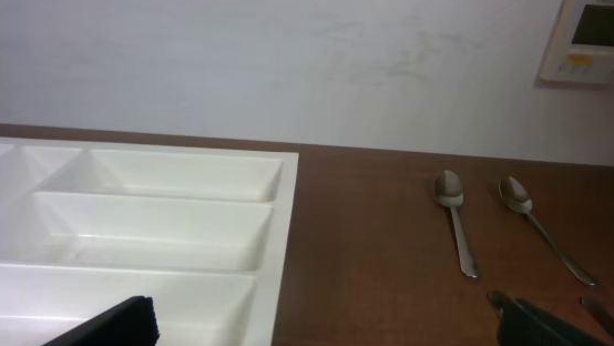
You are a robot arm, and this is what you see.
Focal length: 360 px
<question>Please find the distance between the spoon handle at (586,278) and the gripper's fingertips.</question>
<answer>391 millimeters.</answer>
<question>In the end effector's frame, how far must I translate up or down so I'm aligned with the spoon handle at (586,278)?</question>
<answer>Down by 172 millimeters.</answer>
